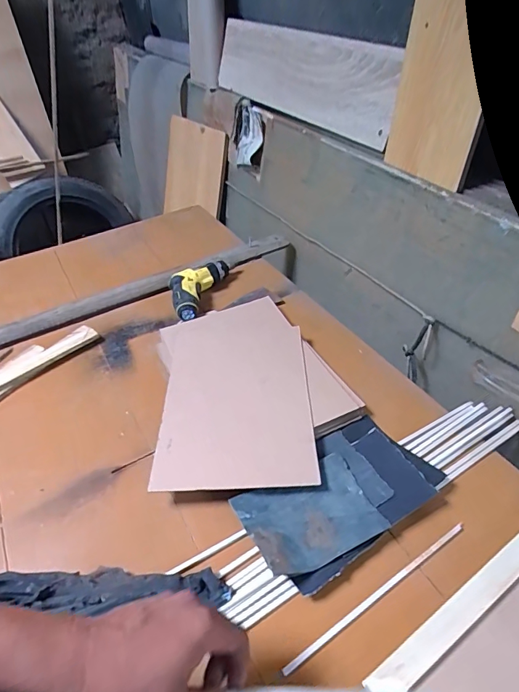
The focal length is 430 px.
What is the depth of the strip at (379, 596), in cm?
45.7
